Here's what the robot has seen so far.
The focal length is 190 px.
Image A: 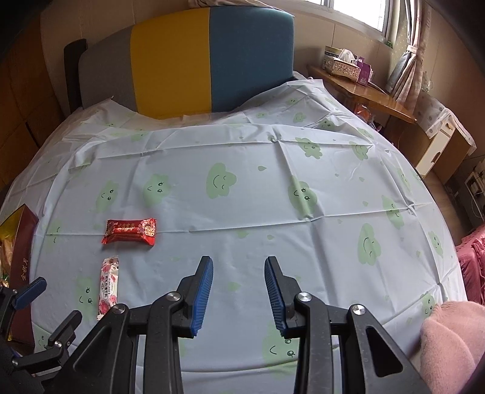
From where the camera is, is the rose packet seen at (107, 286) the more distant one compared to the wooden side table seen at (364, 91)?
Nope
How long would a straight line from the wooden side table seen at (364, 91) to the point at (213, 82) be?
roughly 70.8 centimeters
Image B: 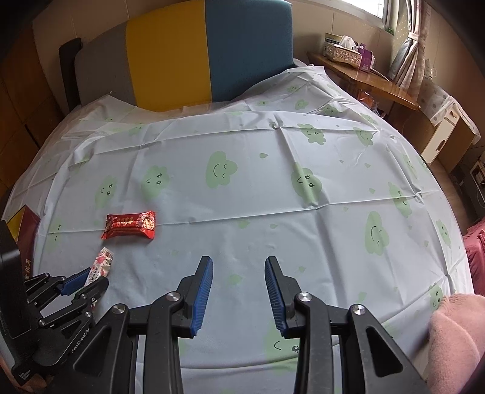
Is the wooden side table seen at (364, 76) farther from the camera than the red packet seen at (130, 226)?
Yep
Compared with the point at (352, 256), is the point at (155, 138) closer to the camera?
Nope
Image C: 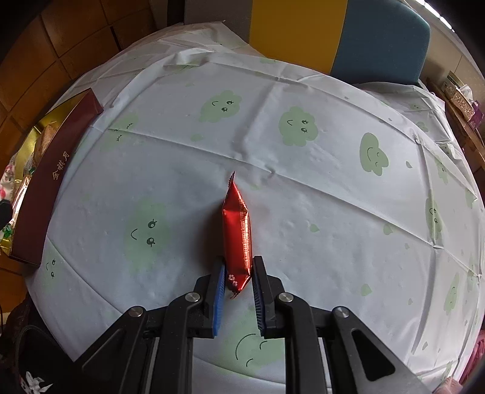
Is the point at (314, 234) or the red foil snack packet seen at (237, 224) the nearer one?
Pretty sure it's the red foil snack packet seen at (237, 224).
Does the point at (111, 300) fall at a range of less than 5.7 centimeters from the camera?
Nope
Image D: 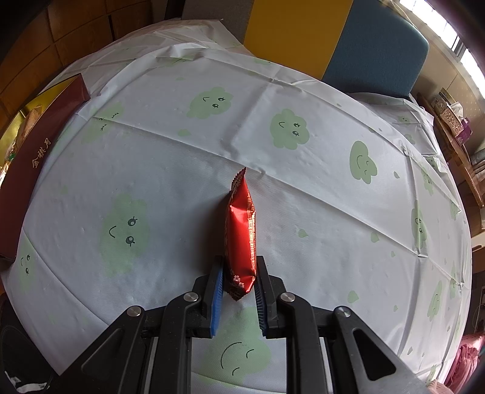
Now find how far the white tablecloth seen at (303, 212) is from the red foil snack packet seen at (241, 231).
I'd say 6.6 centimeters.
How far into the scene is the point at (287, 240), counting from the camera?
About 13.7 centimeters from the camera.
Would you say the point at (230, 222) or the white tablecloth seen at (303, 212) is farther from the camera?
The white tablecloth seen at (303, 212), I'd say.
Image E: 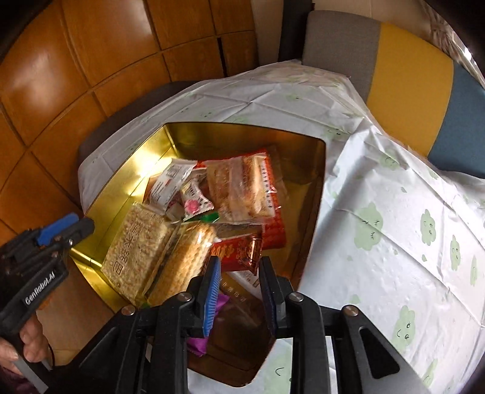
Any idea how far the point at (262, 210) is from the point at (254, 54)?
Best guess: 140.3 centimeters.
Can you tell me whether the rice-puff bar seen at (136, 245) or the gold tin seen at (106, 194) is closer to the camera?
The rice-puff bar is nearer.
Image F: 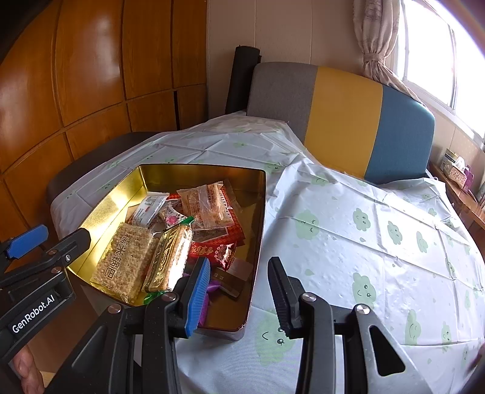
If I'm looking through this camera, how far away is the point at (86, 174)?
It's roughly 45.4 centimeters from the lens.
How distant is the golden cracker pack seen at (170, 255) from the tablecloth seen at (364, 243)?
That's roughly 30.6 centimeters.
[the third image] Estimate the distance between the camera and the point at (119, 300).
Roughly 12.0 centimeters.
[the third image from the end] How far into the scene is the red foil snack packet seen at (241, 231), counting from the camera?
It's about 10.8 centimeters away.
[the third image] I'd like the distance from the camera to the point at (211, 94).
Somewhere near 20.3 centimeters.
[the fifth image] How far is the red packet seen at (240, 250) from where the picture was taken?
The depth is 17.8 centimeters.
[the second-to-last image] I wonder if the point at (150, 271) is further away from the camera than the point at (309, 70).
Nope
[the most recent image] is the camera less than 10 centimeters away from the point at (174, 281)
Nope
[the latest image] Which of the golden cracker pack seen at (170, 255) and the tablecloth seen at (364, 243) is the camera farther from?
The tablecloth is the farther one.
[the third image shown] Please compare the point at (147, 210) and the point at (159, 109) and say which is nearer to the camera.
The point at (147, 210) is in front.
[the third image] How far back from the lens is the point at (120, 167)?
I'd say 16.6 centimeters.
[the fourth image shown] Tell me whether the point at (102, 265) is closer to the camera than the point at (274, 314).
Nope
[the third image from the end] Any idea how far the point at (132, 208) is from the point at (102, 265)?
They're about 5.2 centimeters apart.
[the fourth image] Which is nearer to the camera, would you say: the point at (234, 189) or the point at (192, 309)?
Going with the point at (192, 309).
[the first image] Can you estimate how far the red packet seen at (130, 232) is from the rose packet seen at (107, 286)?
Around 7.4 centimeters.
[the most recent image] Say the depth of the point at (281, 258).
Roughly 24.8 centimeters.
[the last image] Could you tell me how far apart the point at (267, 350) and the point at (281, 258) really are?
Estimated: 12.7 centimeters.
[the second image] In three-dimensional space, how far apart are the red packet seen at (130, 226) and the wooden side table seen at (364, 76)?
It's about 101.9 centimeters.
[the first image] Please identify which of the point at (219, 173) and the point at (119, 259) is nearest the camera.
the point at (119, 259)
